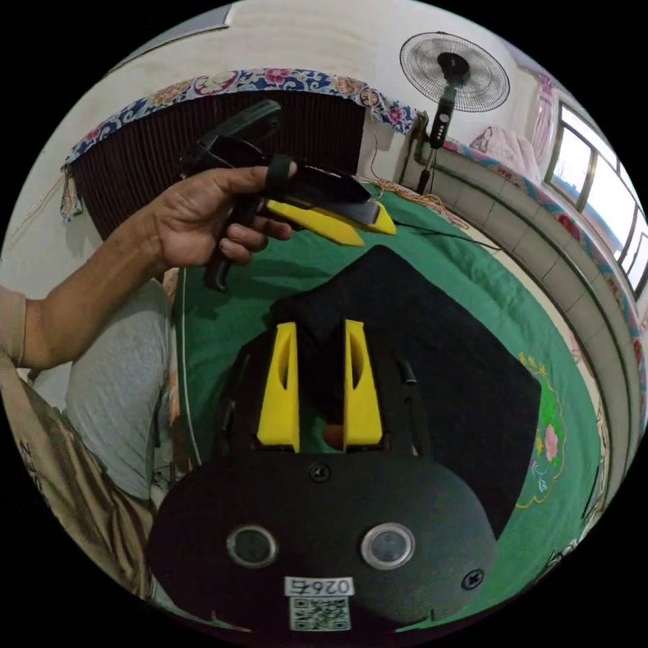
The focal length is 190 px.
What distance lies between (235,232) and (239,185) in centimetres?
4.1

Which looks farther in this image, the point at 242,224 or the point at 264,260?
the point at 264,260

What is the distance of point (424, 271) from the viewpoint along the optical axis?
34.8cm

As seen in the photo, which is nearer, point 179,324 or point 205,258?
point 205,258

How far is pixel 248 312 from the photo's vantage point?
0.24 metres

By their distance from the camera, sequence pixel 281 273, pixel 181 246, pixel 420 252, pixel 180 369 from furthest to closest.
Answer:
pixel 420 252
pixel 281 273
pixel 180 369
pixel 181 246

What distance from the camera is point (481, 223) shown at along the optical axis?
79.8 centimetres

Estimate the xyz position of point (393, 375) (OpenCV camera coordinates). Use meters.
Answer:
(0.030, 0.021, 0.081)

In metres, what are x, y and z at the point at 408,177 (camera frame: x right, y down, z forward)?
(0.597, -1.079, 1.044)

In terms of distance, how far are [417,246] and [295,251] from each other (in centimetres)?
29.4

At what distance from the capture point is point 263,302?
25.7cm

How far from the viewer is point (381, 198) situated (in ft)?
1.84

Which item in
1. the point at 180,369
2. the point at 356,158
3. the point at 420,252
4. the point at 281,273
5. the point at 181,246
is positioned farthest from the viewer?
the point at 356,158

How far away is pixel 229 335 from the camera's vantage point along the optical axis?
8.70 inches

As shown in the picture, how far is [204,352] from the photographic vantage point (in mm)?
203

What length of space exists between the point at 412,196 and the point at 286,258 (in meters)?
0.64

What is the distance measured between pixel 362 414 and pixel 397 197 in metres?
0.76

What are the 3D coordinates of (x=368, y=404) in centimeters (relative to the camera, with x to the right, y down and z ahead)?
(1.6, 3.0, 6.9)

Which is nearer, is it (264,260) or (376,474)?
(376,474)

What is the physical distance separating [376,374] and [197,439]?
0.631 feet

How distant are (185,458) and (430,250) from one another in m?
0.59

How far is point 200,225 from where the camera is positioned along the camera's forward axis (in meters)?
0.13

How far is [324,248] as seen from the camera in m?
0.35
